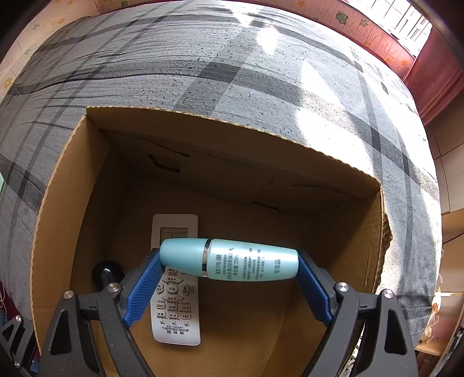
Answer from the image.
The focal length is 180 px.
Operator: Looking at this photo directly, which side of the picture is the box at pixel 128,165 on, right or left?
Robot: left
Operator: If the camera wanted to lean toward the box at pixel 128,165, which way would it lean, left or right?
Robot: left
